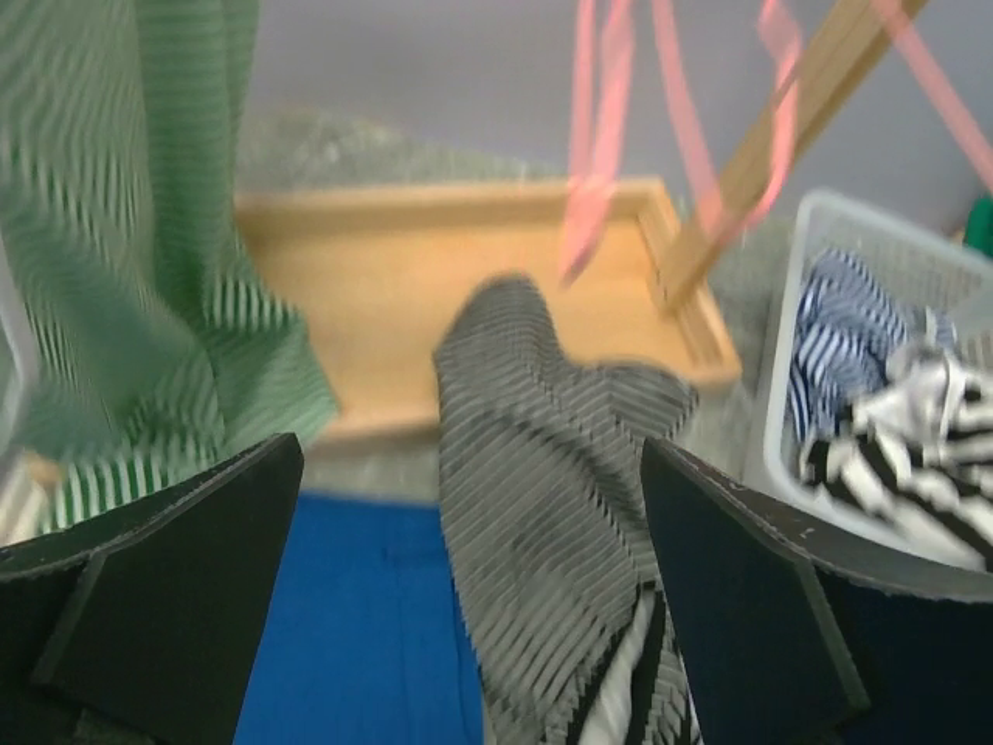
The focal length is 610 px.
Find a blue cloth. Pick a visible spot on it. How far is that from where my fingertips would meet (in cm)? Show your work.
Where the fingertips would meet: pixel (470, 448), depth ≈ 14.9 cm
Blue cloth: pixel (849, 325), depth ≈ 56.1 cm
Forward = object depth - fingertip depth = 56.1 - 14.9 = 41.2 cm
Right of the fingertips ≈ 33.6 cm
Down from the fingertips ≈ -6.5 cm
Distance = √(forward² + right² + down²) = √(41.2² + 33.6² + (-6.5)²) = 53.6 cm
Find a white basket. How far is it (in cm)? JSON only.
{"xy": [925, 270], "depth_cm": 63.1}
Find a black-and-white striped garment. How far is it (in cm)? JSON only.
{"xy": [543, 433], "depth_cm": 46.6}
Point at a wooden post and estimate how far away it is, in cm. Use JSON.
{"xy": [849, 42], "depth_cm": 37.3}
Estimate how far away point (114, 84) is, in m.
0.28
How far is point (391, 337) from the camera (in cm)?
55.5
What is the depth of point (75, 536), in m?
0.09
